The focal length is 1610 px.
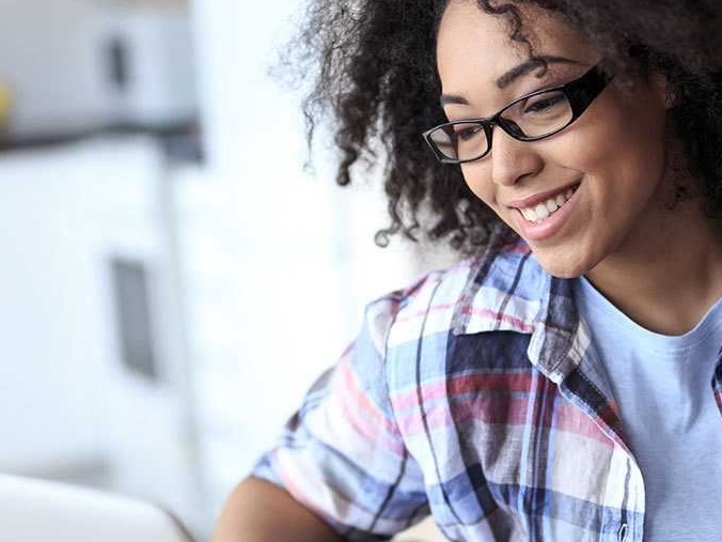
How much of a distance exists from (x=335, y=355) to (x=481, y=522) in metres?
1.84

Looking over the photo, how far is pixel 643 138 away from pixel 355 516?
401mm

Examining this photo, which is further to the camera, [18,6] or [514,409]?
[18,6]

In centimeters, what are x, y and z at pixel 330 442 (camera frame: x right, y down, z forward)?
(-3, 15, 139)

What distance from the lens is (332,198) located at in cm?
303

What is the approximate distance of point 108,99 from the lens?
190 inches

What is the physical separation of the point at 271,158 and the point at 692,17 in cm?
223

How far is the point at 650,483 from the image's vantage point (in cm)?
125

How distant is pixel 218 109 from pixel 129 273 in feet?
2.06

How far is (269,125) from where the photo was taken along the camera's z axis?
331 cm

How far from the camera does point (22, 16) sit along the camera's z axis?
4.71 metres

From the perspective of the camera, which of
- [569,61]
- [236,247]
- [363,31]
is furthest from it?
[236,247]

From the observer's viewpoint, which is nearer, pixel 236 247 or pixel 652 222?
pixel 652 222

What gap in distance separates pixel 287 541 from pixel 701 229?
0.42 metres

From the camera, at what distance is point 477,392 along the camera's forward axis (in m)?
1.29

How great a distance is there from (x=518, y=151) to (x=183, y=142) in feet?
8.75

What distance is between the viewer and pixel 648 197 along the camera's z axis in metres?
1.26

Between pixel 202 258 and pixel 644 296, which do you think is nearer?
pixel 644 296

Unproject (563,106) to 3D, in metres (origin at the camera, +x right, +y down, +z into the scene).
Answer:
(0.15, -0.12, 1.19)

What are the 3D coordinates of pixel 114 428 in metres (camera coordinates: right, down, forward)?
(-0.66, 0.42, 4.28)

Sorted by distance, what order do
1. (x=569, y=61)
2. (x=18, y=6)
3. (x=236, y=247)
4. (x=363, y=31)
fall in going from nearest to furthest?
(x=569, y=61) < (x=363, y=31) < (x=236, y=247) < (x=18, y=6)

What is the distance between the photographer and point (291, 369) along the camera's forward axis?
11.1 feet

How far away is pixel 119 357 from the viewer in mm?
4192
